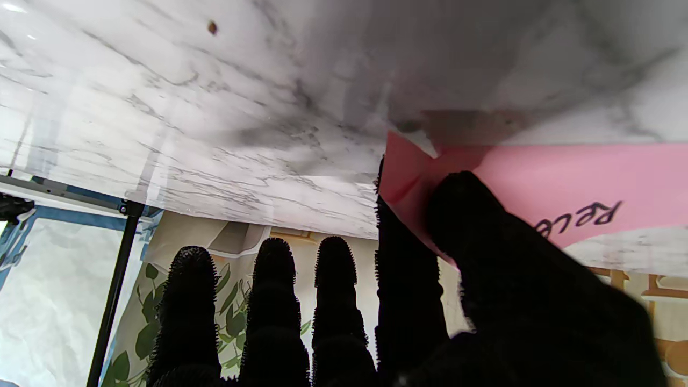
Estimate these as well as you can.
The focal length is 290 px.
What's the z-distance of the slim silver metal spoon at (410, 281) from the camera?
I can't spot any slim silver metal spoon.
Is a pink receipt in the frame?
Yes
